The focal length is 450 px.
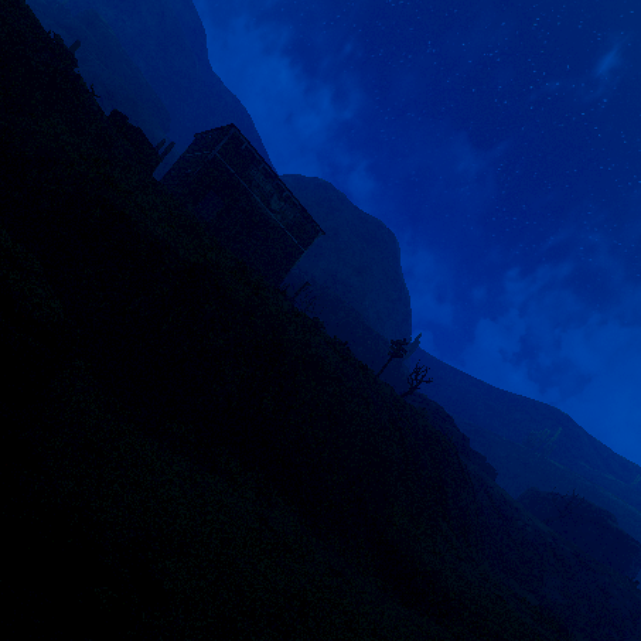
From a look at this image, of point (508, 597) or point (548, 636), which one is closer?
point (548, 636)

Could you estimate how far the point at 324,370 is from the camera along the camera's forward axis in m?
19.1

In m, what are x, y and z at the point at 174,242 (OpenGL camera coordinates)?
(-5.23, 2.75, -16.03)

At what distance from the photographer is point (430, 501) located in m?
21.5

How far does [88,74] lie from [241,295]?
169ft

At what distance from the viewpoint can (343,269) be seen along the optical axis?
2630 inches

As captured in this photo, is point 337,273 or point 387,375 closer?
point 387,375

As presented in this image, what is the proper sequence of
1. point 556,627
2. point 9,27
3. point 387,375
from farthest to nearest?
point 387,375
point 556,627
point 9,27

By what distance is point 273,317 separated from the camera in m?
18.2

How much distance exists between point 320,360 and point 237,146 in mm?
18736

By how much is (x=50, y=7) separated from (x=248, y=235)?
57.0 m

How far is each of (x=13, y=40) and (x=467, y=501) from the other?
28.7m

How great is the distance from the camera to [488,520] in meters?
32.4

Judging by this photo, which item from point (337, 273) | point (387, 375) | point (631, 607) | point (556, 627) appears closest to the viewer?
point (556, 627)

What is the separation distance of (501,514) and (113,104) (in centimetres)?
5883

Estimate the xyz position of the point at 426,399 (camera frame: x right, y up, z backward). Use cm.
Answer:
(1027, -787, -4483)

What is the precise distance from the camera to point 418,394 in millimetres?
46420

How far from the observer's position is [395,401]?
25105 mm

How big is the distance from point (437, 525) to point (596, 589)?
1861 cm

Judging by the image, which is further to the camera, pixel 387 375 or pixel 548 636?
pixel 387 375

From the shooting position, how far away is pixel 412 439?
23.0 metres

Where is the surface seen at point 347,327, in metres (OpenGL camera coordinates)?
(2.85, -0.89, -51.15)

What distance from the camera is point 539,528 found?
35.5m
